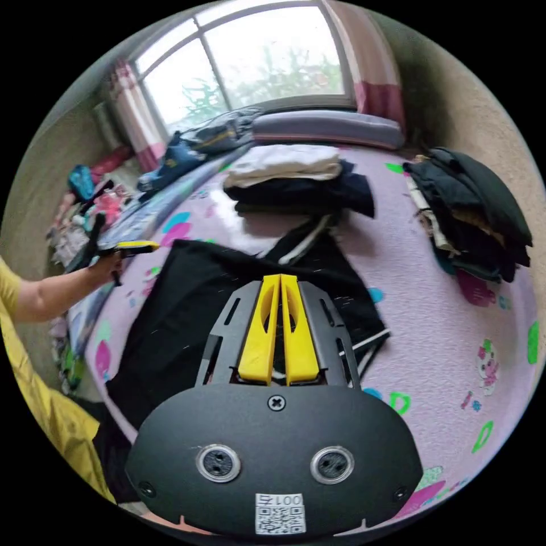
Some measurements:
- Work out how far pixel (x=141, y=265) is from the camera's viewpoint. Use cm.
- 45.8 centimeters
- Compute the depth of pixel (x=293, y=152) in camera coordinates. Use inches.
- 13.7 inches
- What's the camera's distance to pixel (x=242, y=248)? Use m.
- 0.376 meters
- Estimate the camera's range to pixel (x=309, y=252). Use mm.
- 324 millimeters
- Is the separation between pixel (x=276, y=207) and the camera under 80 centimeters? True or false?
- true
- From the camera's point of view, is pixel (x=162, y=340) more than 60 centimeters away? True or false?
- false
